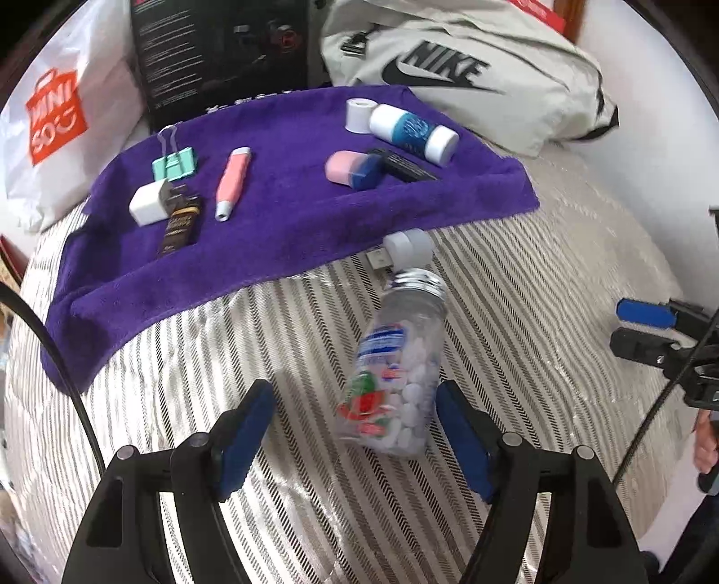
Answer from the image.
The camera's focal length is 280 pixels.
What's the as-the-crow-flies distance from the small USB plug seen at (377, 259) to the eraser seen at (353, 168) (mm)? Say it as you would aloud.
seventy-three millimetres
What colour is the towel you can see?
Purple
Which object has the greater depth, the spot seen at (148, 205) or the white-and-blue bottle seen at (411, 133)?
the white-and-blue bottle
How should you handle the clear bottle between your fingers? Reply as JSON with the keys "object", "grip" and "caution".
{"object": "clear bottle", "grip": "close both fingers evenly around its sides", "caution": "squeeze gently and keep it steady so it doesn't slip or get crushed"}
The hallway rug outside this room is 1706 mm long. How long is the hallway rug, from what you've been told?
1706 mm
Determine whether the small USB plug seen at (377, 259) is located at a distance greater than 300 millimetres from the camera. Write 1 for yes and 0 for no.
0
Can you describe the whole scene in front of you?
Several small items, including a binder clip and a pink pen-like object, lie on a cloth spread over a striped cover. My gripper fingers are on either side of a clear bottle of white pieces, and there are bags and a dark box in the background.
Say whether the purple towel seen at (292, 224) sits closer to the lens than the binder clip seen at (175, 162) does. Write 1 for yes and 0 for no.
1
